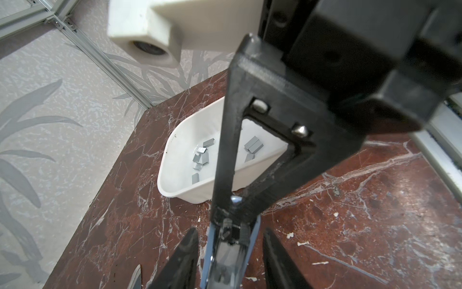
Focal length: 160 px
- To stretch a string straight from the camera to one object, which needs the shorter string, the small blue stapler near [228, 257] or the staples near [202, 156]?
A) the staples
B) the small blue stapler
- B
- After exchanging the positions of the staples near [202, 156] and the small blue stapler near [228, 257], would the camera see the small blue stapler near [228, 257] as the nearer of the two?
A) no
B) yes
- A
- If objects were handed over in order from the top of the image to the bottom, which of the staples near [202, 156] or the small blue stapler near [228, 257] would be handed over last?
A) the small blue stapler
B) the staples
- A
